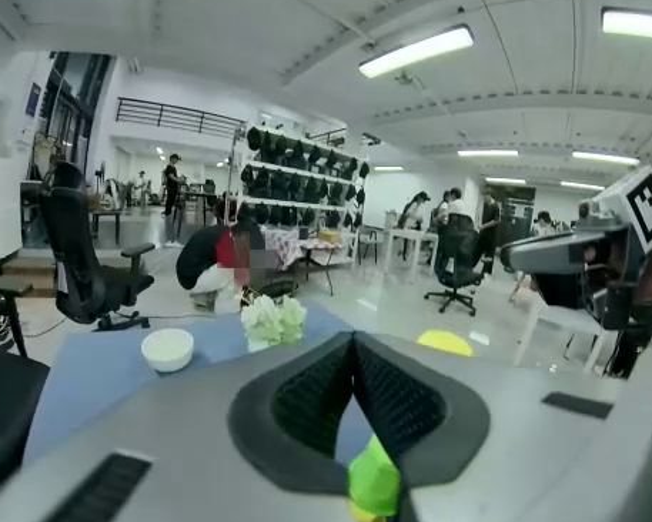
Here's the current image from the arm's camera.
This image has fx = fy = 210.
Tell me the distance from the viewpoint to the surface at column 243, row 208. [m] Return JSON. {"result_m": 2.3}
how far away is the surface at column 318, row 187 from the surface at column 431, row 53
[m] Return JSON. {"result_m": 2.1}
Which is at less depth: the surface at column 318, row 187 or the surface at column 431, row 53? Return JSON. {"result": "surface at column 431, row 53"}
Not the pixel distance, the real one: how far is the surface at column 502, row 62 from the surface at column 517, row 233 (m)? Return JSON. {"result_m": 4.2}
Has the surface at column 340, row 161 got more than 2m of space between it and the camera? Return JSON. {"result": true}
